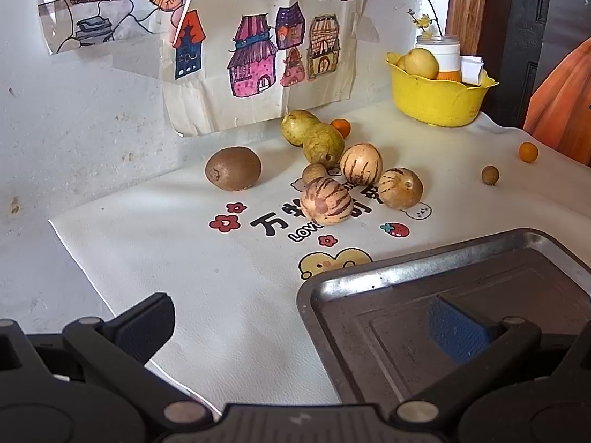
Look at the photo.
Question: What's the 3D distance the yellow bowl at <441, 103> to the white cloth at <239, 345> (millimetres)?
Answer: 528

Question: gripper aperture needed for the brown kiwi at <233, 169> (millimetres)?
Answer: 64

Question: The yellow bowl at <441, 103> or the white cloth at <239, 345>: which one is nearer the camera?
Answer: white cloth

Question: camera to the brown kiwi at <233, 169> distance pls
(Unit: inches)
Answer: 17.0

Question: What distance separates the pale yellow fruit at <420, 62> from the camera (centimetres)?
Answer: 59.7

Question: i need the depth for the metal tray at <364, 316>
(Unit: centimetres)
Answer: 30.8

